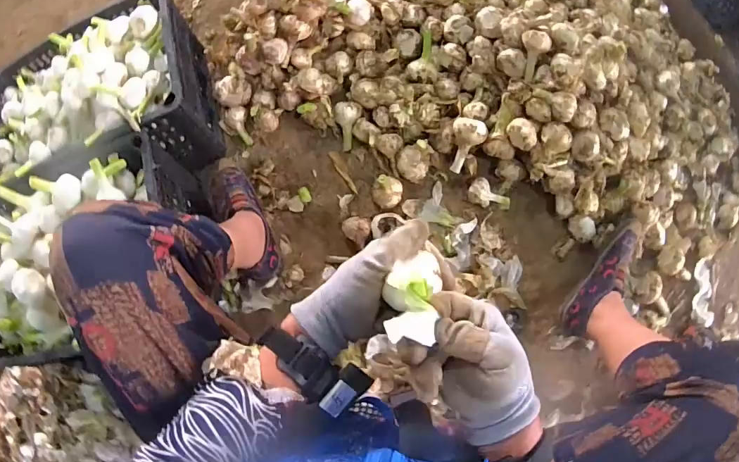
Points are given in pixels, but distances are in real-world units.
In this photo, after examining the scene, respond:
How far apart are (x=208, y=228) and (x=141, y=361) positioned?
0.219 meters

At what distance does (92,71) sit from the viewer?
564 millimetres

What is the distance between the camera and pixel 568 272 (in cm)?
71.8

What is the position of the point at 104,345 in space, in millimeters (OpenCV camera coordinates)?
(-220, 98, 305)

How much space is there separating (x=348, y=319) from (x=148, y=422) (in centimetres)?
21.1

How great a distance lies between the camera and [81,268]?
0.297m

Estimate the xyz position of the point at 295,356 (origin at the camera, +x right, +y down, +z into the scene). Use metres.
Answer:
(-0.061, 0.105, 0.347)

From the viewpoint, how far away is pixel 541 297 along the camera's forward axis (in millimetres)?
718

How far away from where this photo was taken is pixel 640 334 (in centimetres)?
54.5

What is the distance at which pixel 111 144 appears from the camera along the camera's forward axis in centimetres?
57.8

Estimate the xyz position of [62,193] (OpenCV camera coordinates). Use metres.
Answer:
(-0.463, -0.057, 0.536)

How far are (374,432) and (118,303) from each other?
25.4 cm

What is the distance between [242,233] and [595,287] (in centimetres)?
58.3

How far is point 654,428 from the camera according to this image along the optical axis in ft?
1.037

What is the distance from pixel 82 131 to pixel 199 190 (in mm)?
248

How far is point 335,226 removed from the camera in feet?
2.545

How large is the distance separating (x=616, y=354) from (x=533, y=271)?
24.4cm

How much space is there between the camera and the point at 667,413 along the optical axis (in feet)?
1.049
